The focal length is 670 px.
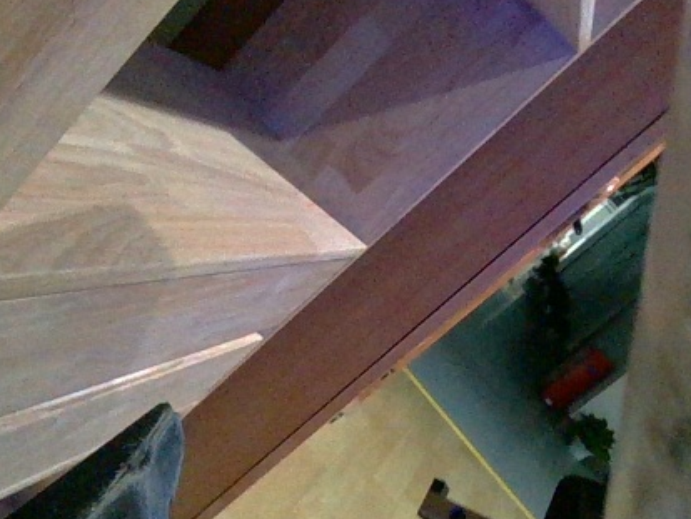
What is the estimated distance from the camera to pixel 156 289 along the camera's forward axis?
41.7 centimetres

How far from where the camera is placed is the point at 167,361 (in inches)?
23.45

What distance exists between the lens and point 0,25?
19.5 centimetres

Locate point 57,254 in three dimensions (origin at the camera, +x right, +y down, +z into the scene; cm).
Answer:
(-13.6, -0.2, 32.4)

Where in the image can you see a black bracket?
[463, 516]

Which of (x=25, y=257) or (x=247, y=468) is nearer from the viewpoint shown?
(x=25, y=257)

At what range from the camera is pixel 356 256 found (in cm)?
77.1

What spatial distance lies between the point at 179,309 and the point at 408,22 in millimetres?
452

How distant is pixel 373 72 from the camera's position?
2.559 feet

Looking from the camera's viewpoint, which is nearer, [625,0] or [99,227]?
[99,227]

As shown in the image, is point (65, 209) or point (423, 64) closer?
point (65, 209)

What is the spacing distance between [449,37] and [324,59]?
0.491 feet

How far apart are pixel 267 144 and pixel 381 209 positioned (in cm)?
15.2

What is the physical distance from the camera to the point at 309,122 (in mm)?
807

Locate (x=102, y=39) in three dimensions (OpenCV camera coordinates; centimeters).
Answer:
(-7.6, -6.9, 21.7)

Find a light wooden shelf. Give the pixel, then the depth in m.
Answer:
(151, 201), 0.447 m

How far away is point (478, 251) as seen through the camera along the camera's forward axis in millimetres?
794

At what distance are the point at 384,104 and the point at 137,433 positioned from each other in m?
0.721

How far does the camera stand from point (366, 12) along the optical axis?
77.8 centimetres
